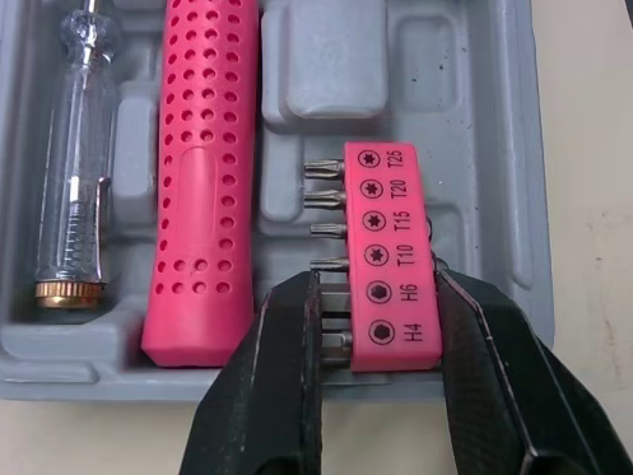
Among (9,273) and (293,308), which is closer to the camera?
(293,308)

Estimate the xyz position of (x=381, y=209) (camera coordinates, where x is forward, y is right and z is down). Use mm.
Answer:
(101, 13, -6)

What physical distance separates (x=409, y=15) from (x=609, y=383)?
11.0 centimetres

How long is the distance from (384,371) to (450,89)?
75mm

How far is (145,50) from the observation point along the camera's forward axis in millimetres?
134

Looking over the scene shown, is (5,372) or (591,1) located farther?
(591,1)

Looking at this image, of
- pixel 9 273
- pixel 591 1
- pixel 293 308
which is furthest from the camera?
pixel 591 1

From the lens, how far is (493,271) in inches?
4.34

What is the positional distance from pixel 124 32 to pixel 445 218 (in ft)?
0.317

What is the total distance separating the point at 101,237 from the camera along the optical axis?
0.116 m

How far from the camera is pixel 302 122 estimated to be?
0.368 feet

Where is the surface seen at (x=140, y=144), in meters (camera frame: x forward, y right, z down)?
(0.121, -0.042, -0.022)

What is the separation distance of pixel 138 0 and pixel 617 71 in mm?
132

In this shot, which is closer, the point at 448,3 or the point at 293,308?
the point at 293,308

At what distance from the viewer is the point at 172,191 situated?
109 millimetres

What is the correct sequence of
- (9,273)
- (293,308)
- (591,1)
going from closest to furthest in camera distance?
(293,308) < (9,273) < (591,1)

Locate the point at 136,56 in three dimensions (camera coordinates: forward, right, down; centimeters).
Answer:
(13.4, -4.7, -4.7)

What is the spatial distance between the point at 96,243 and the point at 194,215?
0.026 meters

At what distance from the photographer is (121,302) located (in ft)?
0.390

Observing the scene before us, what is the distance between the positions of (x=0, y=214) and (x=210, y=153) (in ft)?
0.143

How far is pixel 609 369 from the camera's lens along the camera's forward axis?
0.122m

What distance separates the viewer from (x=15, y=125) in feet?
0.358

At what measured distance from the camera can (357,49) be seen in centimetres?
11.0
